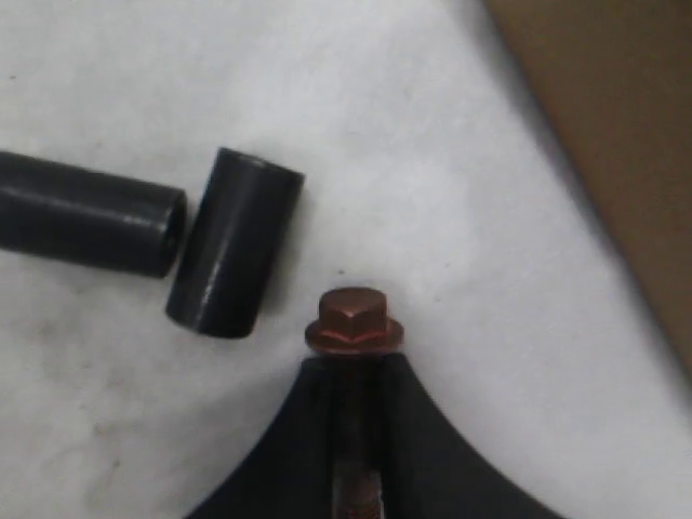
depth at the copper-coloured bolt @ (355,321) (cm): 10
